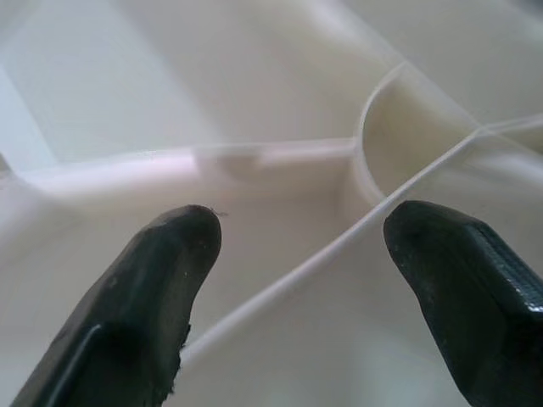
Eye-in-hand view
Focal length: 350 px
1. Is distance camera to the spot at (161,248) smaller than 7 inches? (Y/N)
Y.
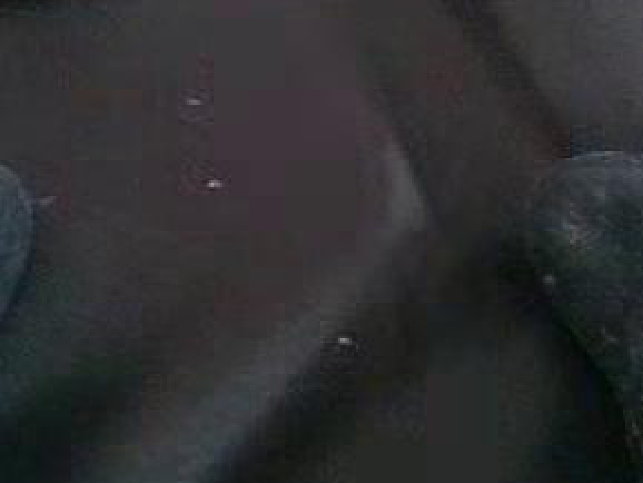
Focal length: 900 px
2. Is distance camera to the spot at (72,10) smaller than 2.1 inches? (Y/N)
N.
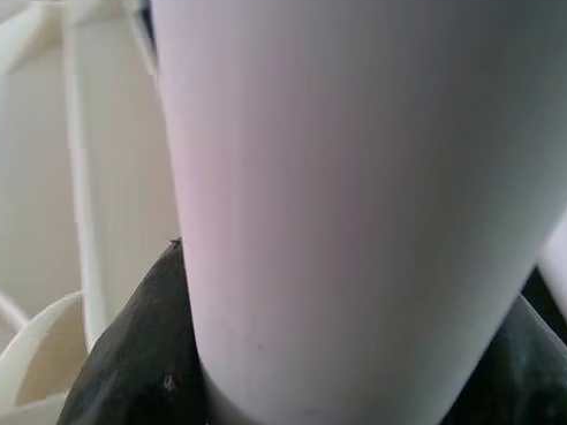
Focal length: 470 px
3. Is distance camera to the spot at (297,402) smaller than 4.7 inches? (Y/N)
Y.
